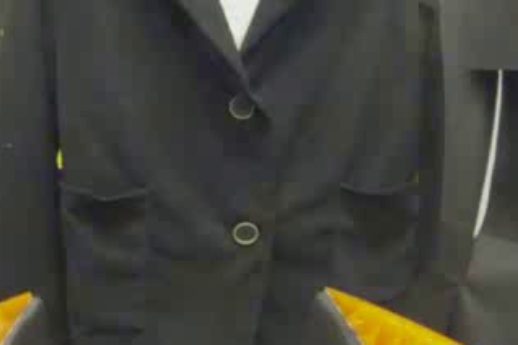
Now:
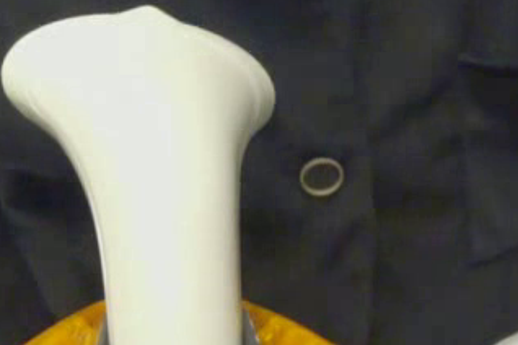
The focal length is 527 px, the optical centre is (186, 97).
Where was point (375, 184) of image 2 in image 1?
[274, 244]
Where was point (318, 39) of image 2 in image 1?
[260, 158]
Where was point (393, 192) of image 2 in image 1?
[285, 252]
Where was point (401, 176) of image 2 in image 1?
[289, 243]
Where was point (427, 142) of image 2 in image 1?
[309, 226]
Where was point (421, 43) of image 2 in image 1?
[317, 169]
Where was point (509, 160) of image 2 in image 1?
[361, 247]
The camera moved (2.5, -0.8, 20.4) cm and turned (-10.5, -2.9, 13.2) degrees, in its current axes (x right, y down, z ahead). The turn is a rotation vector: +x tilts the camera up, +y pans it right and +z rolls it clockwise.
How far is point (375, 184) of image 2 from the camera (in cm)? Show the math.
Same point in image 1: (274, 244)
Lens distortion: too large to triangulate
Depth by eye ≈ 26.3 cm
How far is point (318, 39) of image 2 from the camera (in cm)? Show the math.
Same point in image 1: (260, 158)
Lens distortion: too large to triangulate
Depth by eye ≈ 24.4 cm
